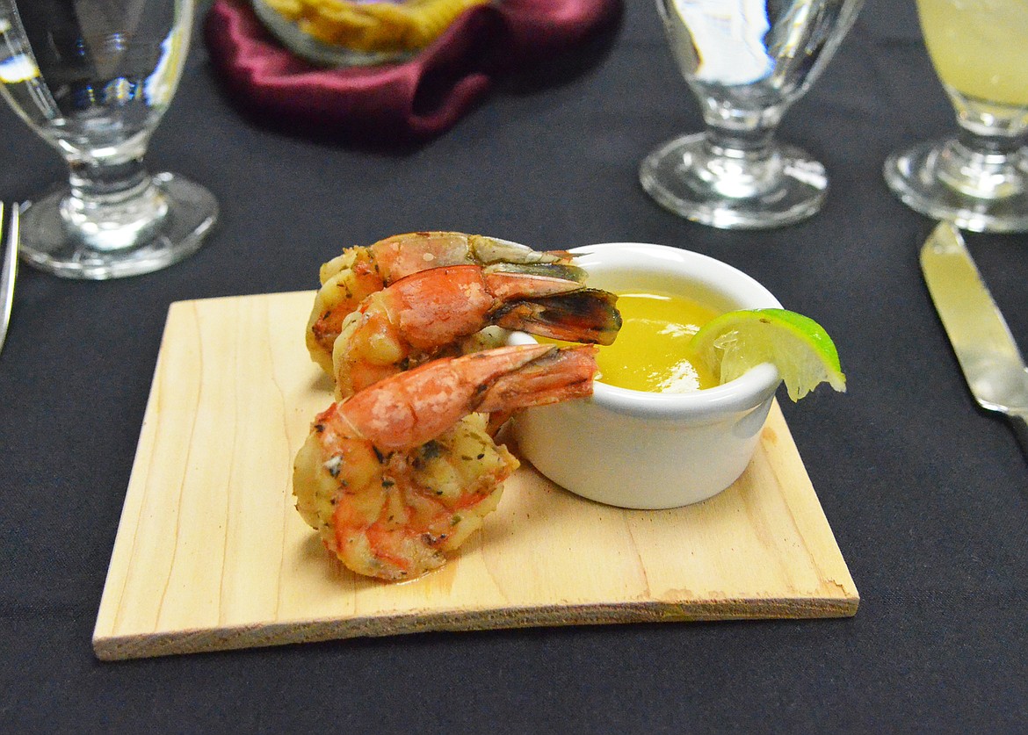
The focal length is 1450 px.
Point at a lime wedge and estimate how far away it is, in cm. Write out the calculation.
Position in the image: (772, 348)
Opposite edges: (696, 333), (838, 362)
Size in pixels = √((838 - 696)² + (362 - 333)²) = 145 px
True size ≈ 4.0 cm
Distance = focal length × true size / size in pixels = 1450 × 4.0 / 145 = 40.0 cm
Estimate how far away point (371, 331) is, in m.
0.40
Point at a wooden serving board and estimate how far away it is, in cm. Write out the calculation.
Position in the image: (503, 574)
Opposite edges: (128, 487), (848, 574)
Size in pixels = √((848 - 128)² + (574 - 487)²) = 725 px
True size ≈ 20.3 cm
Distance = focal length × true size / size in pixels = 1450 × 20.3 / 725 = 40.6 cm
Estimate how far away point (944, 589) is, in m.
0.42
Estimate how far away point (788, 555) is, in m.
0.41
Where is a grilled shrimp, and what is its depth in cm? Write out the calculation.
Position in the image: (423, 456)
Opposite edges: (320, 534), (591, 347)
Size in pixels = √((591 - 320)² + (534 - 347)²) = 329 px
True size ≈ 8.7 cm
Distance = focal length × true size / size in pixels = 1450 × 8.7 / 329 = 38.3 cm
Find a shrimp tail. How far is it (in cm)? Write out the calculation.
Position in the image: (464, 392)
Opposite edges: (320, 422), (596, 361)
Size in pixels = √((596 - 320)² + (422 - 361)²) = 283 px
True size ≈ 7.4 cm
Distance = focal length × true size / size in pixels = 1450 × 7.4 / 283 = 37.9 cm
